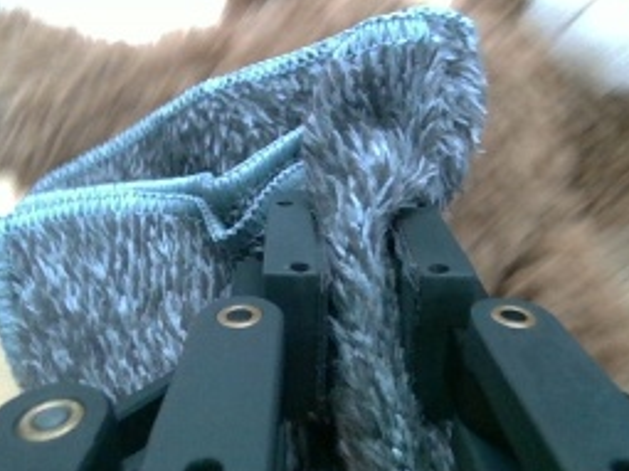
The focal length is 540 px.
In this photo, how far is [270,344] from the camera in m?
0.070

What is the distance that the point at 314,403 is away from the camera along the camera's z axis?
0.085 m

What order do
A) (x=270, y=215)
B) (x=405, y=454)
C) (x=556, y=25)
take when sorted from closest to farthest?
(x=405, y=454), (x=270, y=215), (x=556, y=25)

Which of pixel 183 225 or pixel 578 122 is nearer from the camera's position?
pixel 183 225

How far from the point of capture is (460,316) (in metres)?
0.082

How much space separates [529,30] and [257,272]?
0.159 metres

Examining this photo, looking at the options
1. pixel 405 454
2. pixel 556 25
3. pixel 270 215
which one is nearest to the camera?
pixel 405 454

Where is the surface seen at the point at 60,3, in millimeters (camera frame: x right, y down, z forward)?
(-201, -183, 423)

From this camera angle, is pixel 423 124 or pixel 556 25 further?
pixel 556 25

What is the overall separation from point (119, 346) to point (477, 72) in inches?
3.62

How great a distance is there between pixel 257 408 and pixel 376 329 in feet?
0.105

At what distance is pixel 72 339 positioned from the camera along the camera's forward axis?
114 mm

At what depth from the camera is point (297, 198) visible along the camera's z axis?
0.107 metres

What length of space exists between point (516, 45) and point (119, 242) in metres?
0.156

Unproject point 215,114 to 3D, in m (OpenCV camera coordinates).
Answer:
(-0.024, -0.029, 0.131)

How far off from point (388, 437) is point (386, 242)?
1.28 inches

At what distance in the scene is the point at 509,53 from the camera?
0.627ft

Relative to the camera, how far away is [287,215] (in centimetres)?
10.0

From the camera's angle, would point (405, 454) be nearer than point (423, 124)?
Yes

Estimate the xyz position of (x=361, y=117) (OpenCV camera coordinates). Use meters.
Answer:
(0.009, -0.023, 0.103)

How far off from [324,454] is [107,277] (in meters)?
0.061

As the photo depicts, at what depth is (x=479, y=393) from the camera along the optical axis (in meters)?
0.073

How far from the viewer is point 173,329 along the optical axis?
111mm
